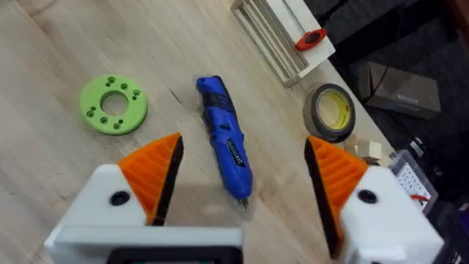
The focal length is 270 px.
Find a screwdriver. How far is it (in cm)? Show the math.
Pixel: (225, 147)
Edges: (206, 76), (248, 205)
Span in pixels = √((248 − 206)² + (205 − 76)²) = 136 px
Actual span ≈ 22.4 cm
Distance = focal length × actual span ÷ span in pixels = 270 × 22.4 ÷ 136 = 44.5 cm
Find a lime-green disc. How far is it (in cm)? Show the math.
Pixel: (113, 104)
Edges: (113, 75), (113, 134)
Span in pixels = 134 − 75 = 59 px
Actual span ≈ 8.8 cm
Distance = focal length × actual span ÷ span in pixels = 270 × 8.8 ÷ 59 = 40.3 cm
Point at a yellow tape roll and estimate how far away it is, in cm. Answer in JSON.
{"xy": [330, 110], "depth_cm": 54.5}
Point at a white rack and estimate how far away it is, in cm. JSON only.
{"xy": [282, 33], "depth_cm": 48.3}
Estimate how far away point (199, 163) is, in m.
0.435
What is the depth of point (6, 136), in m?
0.348
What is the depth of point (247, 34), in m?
0.509
